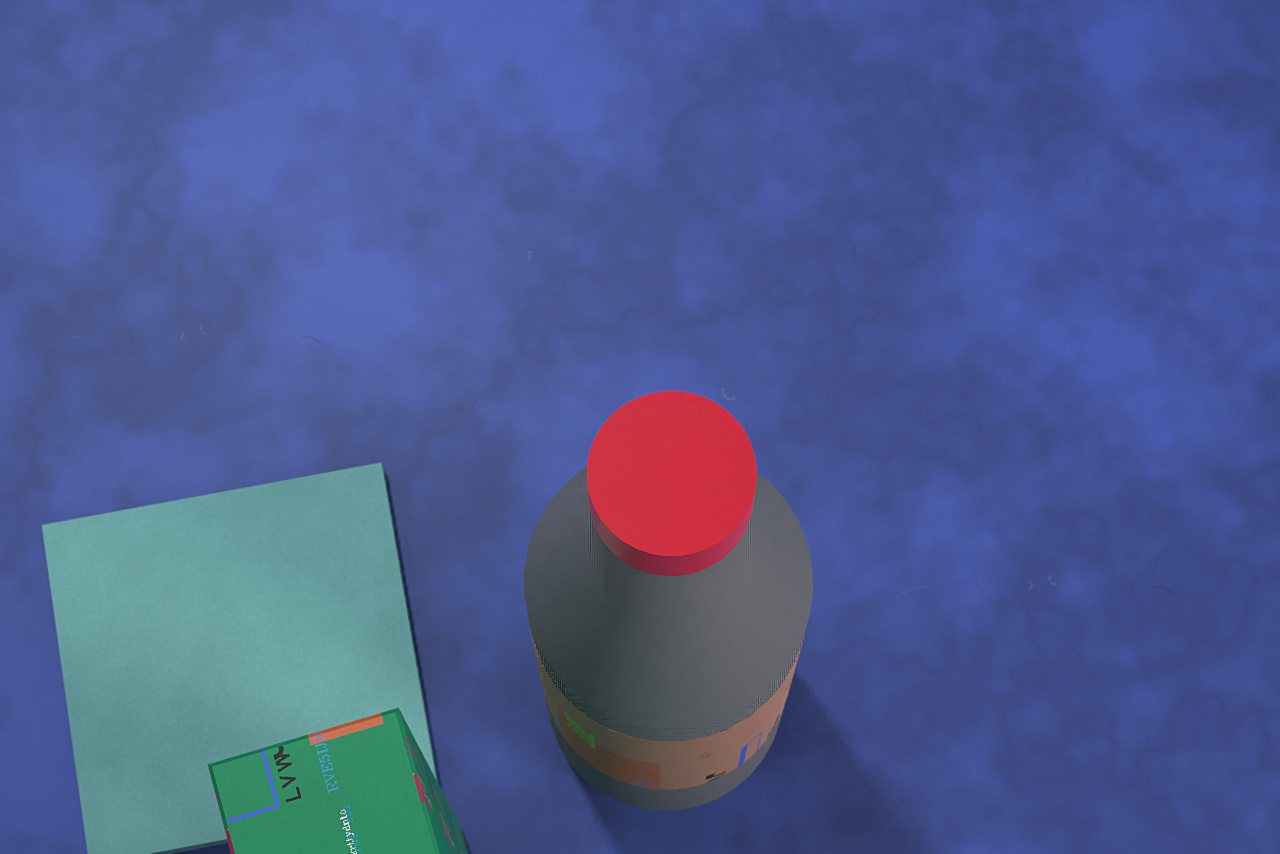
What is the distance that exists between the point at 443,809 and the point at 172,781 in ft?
0.372

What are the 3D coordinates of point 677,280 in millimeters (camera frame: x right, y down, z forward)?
(10, -39, 757)

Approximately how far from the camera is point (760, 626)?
572 mm

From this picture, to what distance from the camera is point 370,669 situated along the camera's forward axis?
0.723 metres

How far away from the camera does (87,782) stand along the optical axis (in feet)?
2.349

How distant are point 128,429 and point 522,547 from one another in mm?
107

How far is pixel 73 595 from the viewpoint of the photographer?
728 millimetres

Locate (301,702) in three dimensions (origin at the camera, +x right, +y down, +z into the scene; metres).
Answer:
(-0.085, 0.069, 0.721)

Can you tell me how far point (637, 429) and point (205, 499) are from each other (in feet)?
0.830

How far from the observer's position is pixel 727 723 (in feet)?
1.979

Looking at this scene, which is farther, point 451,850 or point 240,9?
point 240,9

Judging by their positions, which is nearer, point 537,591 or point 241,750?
point 537,591

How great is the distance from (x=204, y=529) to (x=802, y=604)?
8.03 inches

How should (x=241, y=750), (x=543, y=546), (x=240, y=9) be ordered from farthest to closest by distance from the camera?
(x=240, y=9) → (x=241, y=750) → (x=543, y=546)

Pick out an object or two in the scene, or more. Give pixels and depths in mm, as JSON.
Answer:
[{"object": "tile", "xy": [223, 643], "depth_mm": 725}]

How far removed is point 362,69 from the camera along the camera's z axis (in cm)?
77.2

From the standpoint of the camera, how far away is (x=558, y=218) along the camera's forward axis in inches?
29.98

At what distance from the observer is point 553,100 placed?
0.770 m
